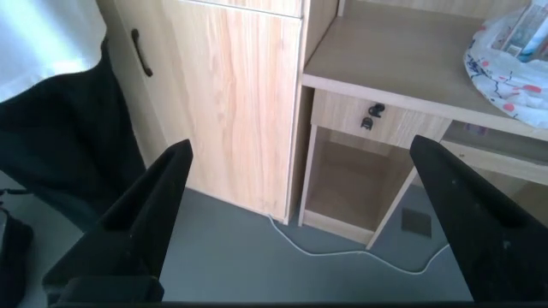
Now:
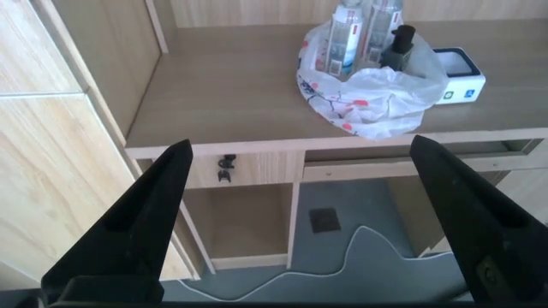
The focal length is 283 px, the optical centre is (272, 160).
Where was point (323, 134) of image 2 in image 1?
[479, 109]
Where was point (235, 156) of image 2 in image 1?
[384, 108]
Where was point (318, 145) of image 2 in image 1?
[470, 118]
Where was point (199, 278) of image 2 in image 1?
[286, 223]
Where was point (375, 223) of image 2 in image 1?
hidden
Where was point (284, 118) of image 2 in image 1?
[441, 88]
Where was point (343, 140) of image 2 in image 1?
[499, 120]
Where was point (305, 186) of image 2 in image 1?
hidden
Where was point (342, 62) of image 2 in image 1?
[522, 48]
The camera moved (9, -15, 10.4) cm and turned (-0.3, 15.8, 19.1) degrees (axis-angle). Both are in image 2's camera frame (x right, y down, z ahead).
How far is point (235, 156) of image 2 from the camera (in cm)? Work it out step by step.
Match in image 1: (384, 108)
Lens distortion: small
Corrected for the turn = (384, 108) rotated by (0.3, -15.8, -19.1) degrees = (281, 90)
Shift in y = 90 - 156 = -66 px
Pixels from centre = 90 - 160 = -70 px
Depth = (focal length * move down - pixels from centre * move ahead) / shift = (283 * (-15) - (-70) * 10.4) / (-66) = (-4245 - (-728)) / (-66) = -3517 / (-66) = 53.3 cm
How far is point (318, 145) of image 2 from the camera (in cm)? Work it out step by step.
Match in image 1: (470, 118)
Lens distortion: small
Corrected for the turn = (470, 118) rotated by (0.3, -15.8, -19.1) degrees = (351, 79)
Shift in y = 79 - 145 = -66 px
Pixels from centre = 79 - 160 = -81 px
Depth = (focal length * move down - pixels from centre * move ahead) / shift = (283 * (-15) - (-81) * 10.4) / (-66) = (-4245 - (-842.4)) / (-66) = -3402.6 / (-66) = 51.6 cm
